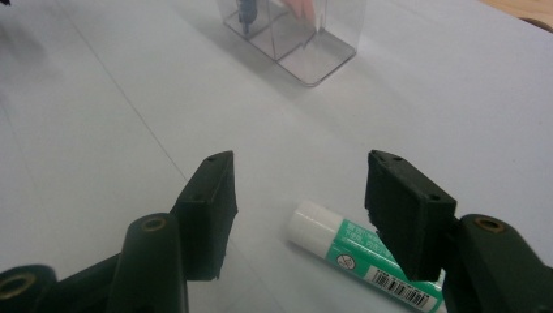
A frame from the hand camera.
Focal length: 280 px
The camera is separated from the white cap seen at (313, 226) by 16 cm.
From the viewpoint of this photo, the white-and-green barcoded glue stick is 15 cm away.
